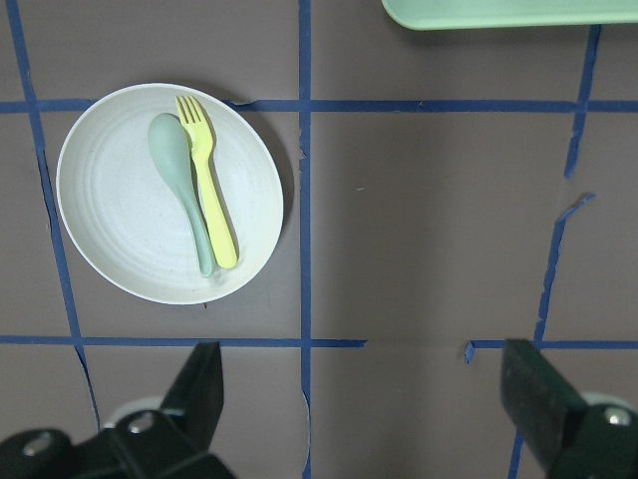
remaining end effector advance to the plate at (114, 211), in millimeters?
278 millimeters in the pointing direction.
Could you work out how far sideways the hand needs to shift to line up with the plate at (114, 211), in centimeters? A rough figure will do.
I'd say 22 centimeters left.
